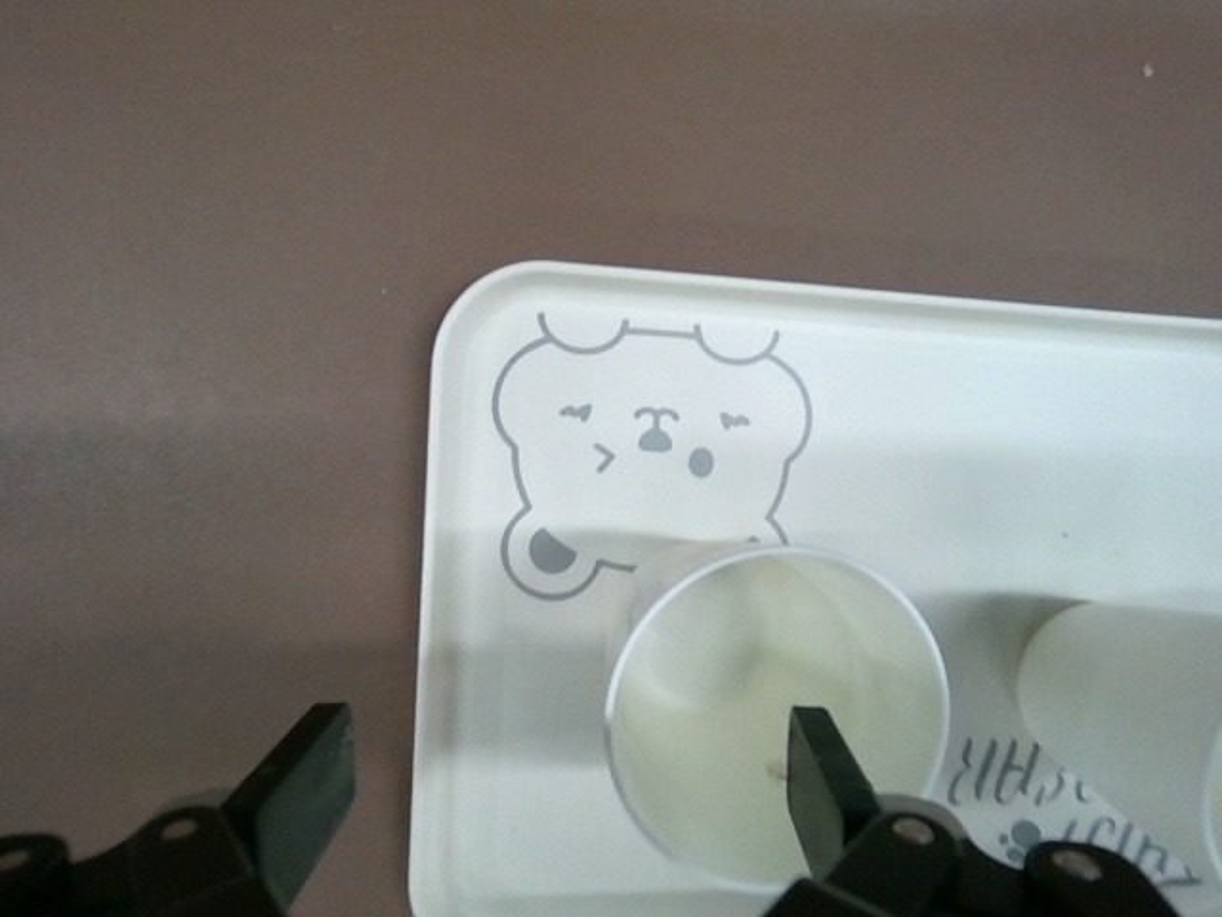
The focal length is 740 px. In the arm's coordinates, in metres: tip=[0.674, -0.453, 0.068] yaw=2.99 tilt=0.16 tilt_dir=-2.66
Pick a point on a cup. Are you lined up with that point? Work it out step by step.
Cup: pixel (736, 635)
Where the gripper would land: (556, 665)
Error right in the image: about 0.059 m
Error up in the image: about 0.007 m
Image right, in the arm's axes = (cos(yaw), sin(yaw)) = (cos(2.99), sin(2.99)) = (-0.989, 0.151)
Image up, in the arm's axes = (-sin(yaw), cos(yaw)) = (-0.151, -0.989)
Move = error right * image right + error up * image up = 0.059 * (-0.989, 0.151) + 0.007 * (-0.151, -0.989) = (-0.059, 0.002) m
New position = tip + move = (0.674, -0.453) + (-0.059, 0.002) = (0.615, -0.451) m
Length of the move = sqrt((-0.059)^2 + 0.002^2) = 0.059 m
Lined up (within 0.02 m)? 0.059 >= 0.02, so no
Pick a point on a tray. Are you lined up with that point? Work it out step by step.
Tray: pixel (1016, 459)
Where the gripper would land: (556, 665)
Error right in the image: about 0.158 m
Error up in the image: about 0.063 m
Image right, in the arm's axes = (cos(yaw), sin(yaw)) = (cos(2.99), sin(2.99)) = (-0.989, 0.151)
Image up, in the arm's axes = (-sin(yaw), cos(yaw)) = (-0.151, -0.989)
Move = error right * image right + error up * image up = 0.158 * (-0.989, 0.151) + 0.063 * (-0.151, -0.989) = (-0.166, -0.038) m
New position = tip + move = (0.674, -0.453) + (-0.166, -0.038) = (0.508, -0.491) m
Length of the move = sqrt((-0.166)^2 + (-0.038)^2) = 0.170 m
Lined up (within 0.02 m)? 0.170 >= 0.02, so no
